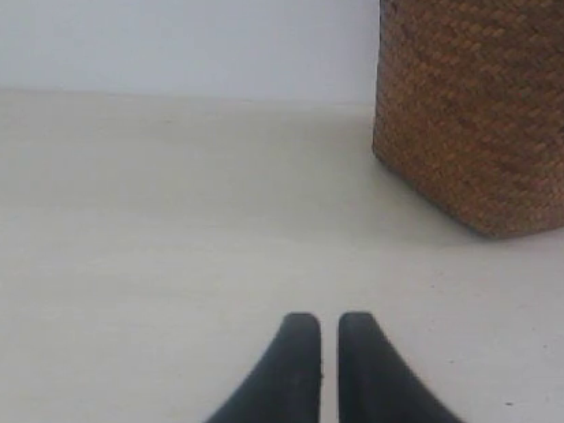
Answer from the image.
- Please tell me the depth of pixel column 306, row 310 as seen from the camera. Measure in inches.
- 16.3 in.
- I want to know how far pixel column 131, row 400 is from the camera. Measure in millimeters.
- 353 mm.
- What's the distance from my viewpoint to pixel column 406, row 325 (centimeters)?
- 40.3 cm.
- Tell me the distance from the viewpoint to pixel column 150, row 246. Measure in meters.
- 0.465 m.
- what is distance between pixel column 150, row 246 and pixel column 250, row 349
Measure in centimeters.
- 12.1 cm.
